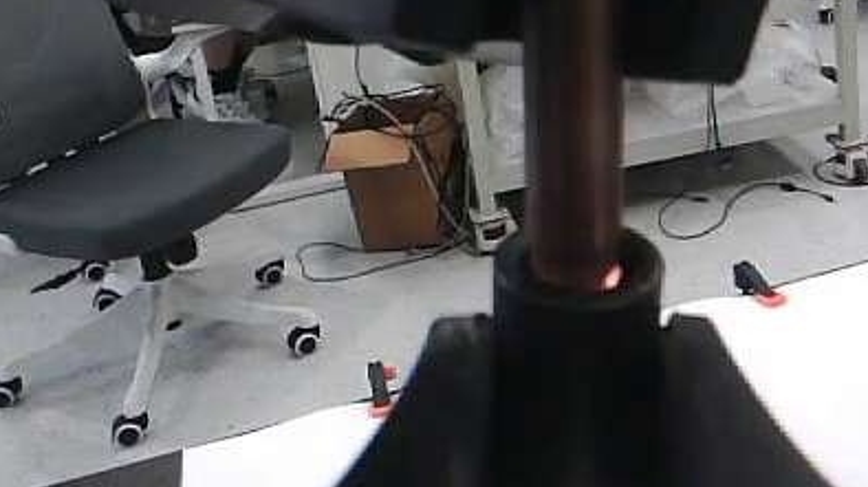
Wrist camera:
lens-to-cardboard box at x=395, y=144 distance (meters) = 2.43
the cardboard box at x=395, y=144 measured width (meters) = 0.27
